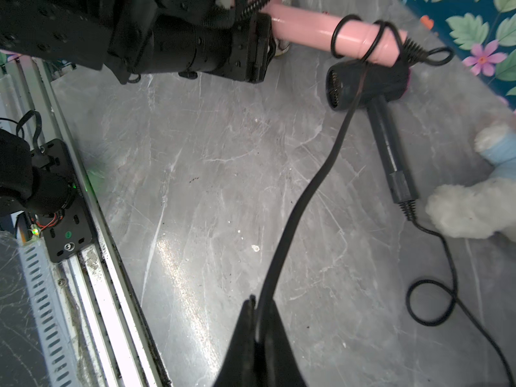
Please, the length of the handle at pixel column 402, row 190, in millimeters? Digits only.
163
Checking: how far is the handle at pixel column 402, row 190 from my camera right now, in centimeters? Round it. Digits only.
33
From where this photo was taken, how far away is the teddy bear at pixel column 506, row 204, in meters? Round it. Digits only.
0.28
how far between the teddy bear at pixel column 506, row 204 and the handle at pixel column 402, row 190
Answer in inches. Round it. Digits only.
4
